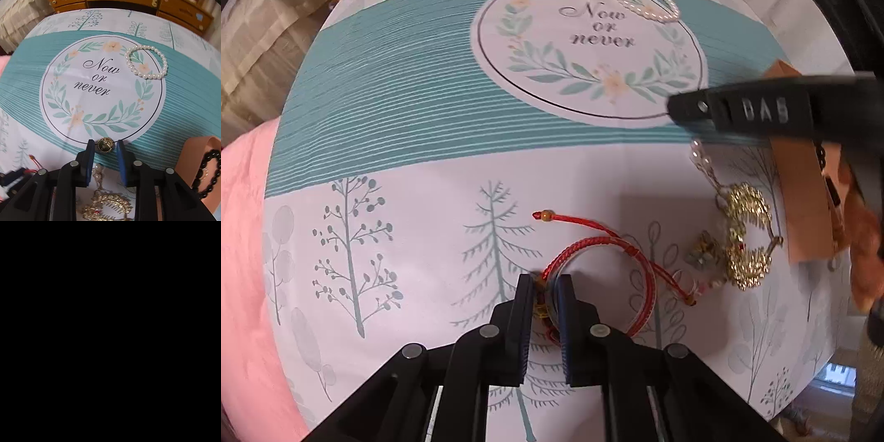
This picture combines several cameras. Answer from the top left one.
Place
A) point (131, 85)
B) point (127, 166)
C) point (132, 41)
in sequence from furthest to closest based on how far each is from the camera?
point (132, 41)
point (131, 85)
point (127, 166)

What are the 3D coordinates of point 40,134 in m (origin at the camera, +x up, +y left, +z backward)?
(-0.035, 0.107, -0.136)

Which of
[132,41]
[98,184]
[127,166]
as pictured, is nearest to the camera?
[127,166]

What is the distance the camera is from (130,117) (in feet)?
0.441

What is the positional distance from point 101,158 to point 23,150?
14.0 centimetres

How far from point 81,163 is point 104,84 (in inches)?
4.24

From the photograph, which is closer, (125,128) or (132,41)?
(125,128)

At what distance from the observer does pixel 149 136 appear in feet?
0.417

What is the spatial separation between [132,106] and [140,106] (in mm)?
11

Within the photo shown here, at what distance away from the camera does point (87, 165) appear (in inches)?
2.98

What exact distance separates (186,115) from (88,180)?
0.153m

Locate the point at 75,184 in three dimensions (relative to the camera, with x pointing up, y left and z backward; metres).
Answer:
(-0.054, 0.025, -0.061)

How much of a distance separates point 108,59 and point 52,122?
0.130 metres

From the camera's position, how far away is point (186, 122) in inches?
5.02

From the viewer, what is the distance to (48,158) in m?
0.126

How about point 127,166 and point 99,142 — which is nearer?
point 127,166

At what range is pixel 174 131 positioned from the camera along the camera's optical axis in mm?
126

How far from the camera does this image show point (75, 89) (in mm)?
148

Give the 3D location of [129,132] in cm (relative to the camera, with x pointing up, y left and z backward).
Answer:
(-2.7, -2.4, -13.0)

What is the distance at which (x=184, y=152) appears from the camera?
110 millimetres

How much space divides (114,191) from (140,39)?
0.256 metres

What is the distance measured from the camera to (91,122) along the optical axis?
0.136m

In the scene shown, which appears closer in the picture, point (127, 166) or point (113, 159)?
point (127, 166)
